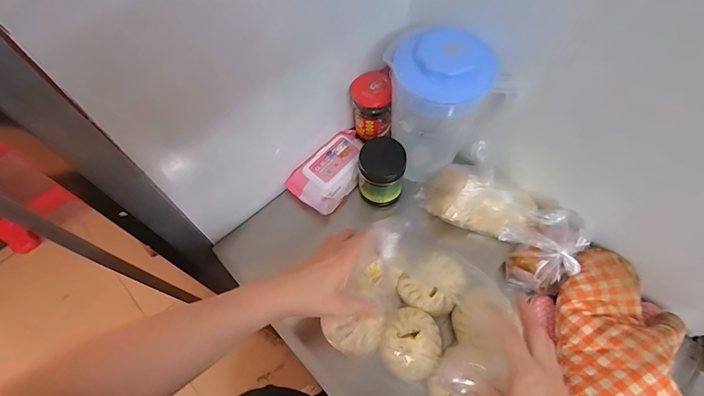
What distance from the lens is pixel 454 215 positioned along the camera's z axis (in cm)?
55.4

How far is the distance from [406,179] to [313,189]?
0.551 feet

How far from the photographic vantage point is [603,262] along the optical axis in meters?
0.519

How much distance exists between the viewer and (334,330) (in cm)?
49.7

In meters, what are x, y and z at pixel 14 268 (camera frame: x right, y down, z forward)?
(-1.319, 0.275, 1.481)

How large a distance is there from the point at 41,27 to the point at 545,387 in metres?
0.502

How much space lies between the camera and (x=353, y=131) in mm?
669

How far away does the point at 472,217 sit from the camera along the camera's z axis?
558mm

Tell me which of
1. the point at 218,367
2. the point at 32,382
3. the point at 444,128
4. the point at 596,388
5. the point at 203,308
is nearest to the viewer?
the point at 32,382

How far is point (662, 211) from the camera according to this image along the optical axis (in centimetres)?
50.1

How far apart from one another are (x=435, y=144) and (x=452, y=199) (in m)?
0.108

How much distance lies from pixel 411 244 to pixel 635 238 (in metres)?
0.322

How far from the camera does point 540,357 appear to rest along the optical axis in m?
0.383

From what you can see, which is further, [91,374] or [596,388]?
[596,388]

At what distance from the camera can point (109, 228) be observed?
1572 millimetres

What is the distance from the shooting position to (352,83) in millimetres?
581

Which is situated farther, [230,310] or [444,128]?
[444,128]

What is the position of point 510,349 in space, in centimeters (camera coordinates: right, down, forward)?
(15.7, 14.9, 37.4)

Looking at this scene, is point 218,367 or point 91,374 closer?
point 91,374

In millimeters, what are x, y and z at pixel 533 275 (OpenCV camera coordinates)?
(250, 107, 522)

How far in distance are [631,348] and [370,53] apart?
0.502 metres

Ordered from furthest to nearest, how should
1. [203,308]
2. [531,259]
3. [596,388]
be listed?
[531,259]
[596,388]
[203,308]

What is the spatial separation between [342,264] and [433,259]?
0.170 m
